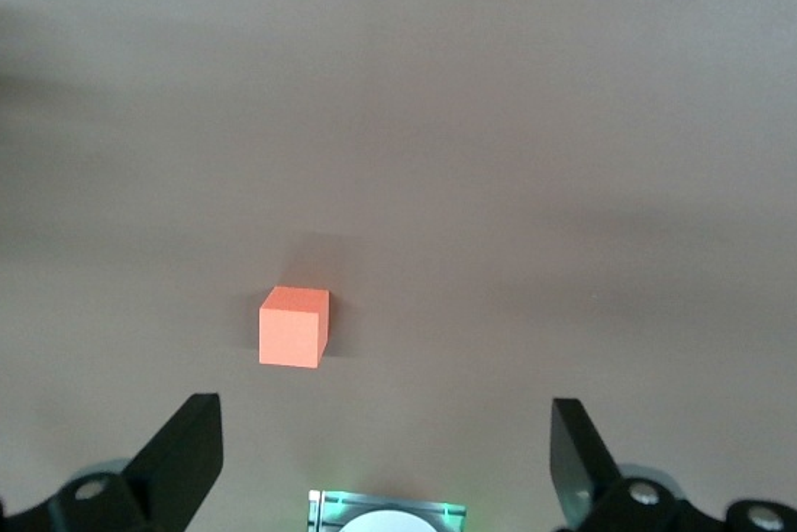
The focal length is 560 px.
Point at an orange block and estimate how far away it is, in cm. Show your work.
Location: (294, 328)
Opposite edges: (292, 365), (295, 287)
Span in pixels = sqrt((295 - 292)^2 + (365 - 287)^2) = 78 px
Physical span: about 8.3 cm
Depth = focal length * physical span / span in pixels = 560 * 8.3 / 78 = 59.6 cm
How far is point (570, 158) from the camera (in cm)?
58.5
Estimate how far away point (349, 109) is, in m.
0.572
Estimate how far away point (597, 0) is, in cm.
54.3
